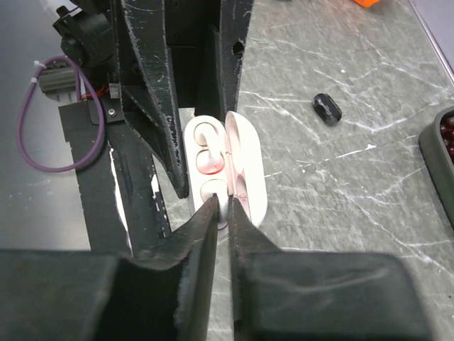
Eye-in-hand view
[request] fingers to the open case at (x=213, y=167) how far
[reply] 2 cm
